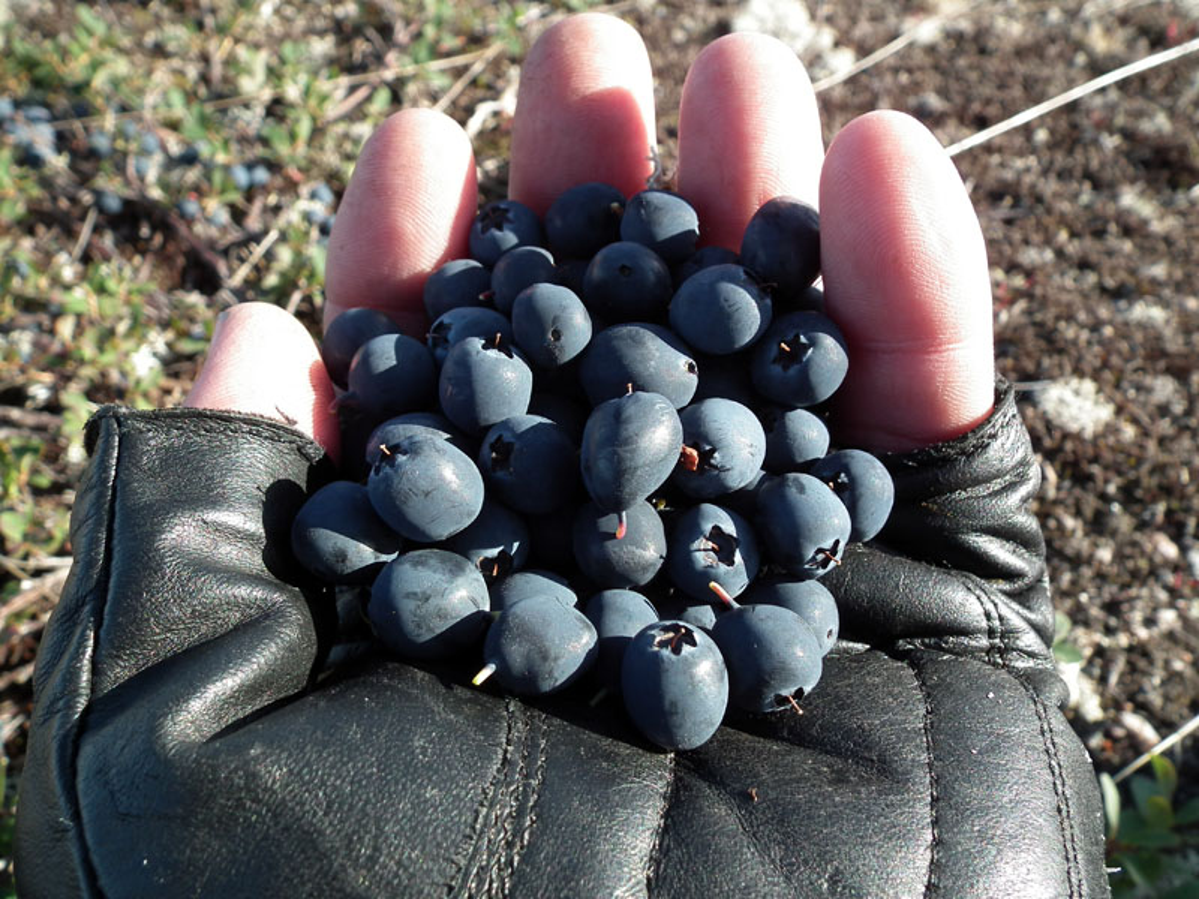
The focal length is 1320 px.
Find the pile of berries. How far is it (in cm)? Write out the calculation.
Location: (603, 462)
Opposite edges: (346, 444), (891, 484)
Apparent size = √((891 − 346)² + (484 − 444)²) = 546 px
Actual size ≈ 5.9 cm
Distance = focal length × actual size / apparent size = 1320 × 5.9 / 546 = 14.3 cm
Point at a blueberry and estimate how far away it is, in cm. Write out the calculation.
Location: (675, 685)
Opposite edges: (661, 622), (688, 748)
Apparent size = √((688 − 661)² + (748 − 622)²) = 129 px
Actual size ≈ 1.2 cm
Distance = focal length × actual size / apparent size = 1320 × 1.2 / 129 = 12.3 cm
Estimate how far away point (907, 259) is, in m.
0.150
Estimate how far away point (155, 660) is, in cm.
12.6
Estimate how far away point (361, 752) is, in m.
0.122
